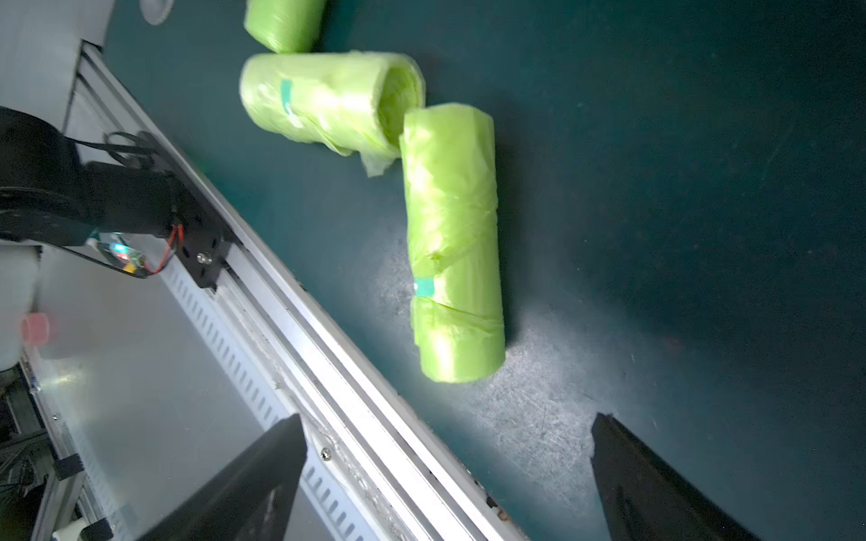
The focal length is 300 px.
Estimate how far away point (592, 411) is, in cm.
18.0
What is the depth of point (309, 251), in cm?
27.2
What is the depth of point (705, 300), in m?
0.157
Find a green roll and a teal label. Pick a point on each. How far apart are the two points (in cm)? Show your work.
Green roll: pixel (446, 141), depth ≈ 15.3 cm
Teal label: pixel (425, 288), depth ≈ 16.0 cm
Offset in the image plane ≈ 7.0 cm
Depth offset = 16.0 − 15.3 = 0.7 cm
Distance = √(offset in the image plane² + depth offset²) = √(7.0² + 0.7²) = 7.0 cm
